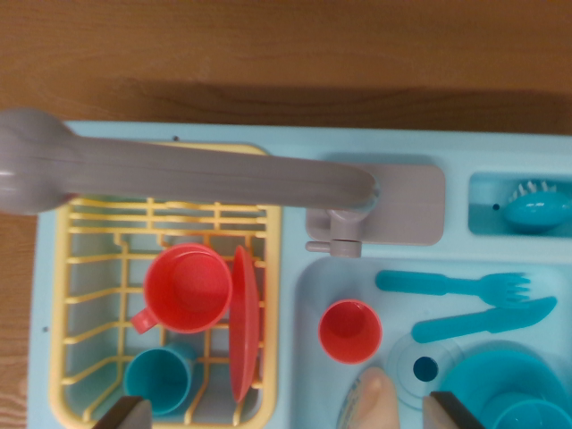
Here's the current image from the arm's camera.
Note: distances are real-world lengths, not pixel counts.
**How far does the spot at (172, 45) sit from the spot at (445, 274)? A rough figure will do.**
About 11 in.

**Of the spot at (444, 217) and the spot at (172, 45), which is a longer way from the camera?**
The spot at (172, 45).

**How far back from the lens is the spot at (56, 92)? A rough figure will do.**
About 18 in.

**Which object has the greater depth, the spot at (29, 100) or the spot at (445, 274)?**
The spot at (29, 100).

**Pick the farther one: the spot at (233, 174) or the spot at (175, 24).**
The spot at (175, 24).

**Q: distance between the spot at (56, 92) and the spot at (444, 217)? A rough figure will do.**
About 13 in.

